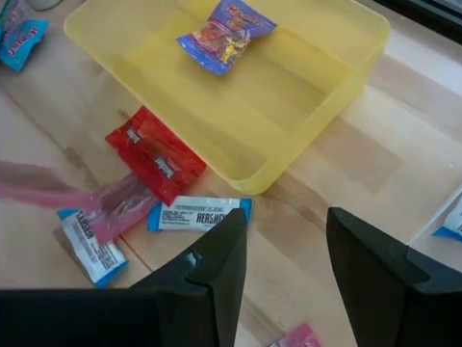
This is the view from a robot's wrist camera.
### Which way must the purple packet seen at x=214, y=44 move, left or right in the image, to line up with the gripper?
Right

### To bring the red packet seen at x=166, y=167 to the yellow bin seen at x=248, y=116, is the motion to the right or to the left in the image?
Right

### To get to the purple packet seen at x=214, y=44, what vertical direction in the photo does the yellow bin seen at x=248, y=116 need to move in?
Up

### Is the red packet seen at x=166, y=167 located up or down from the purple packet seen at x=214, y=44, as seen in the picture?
Down

